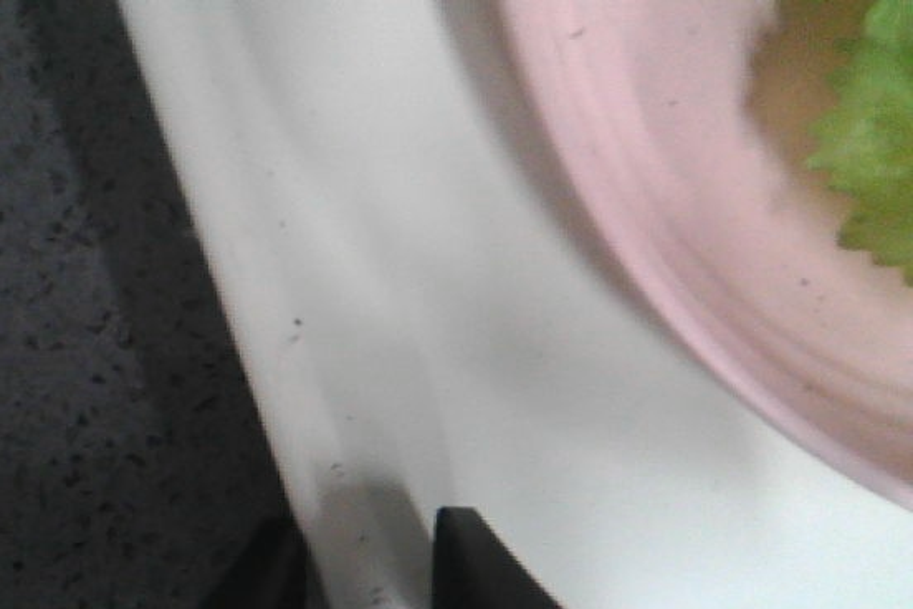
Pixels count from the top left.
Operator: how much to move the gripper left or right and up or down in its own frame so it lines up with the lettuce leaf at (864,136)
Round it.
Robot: The gripper should go 7 centimeters right and 6 centimeters up.
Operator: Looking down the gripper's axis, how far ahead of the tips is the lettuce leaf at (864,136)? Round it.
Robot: Around 2 centimeters to go.
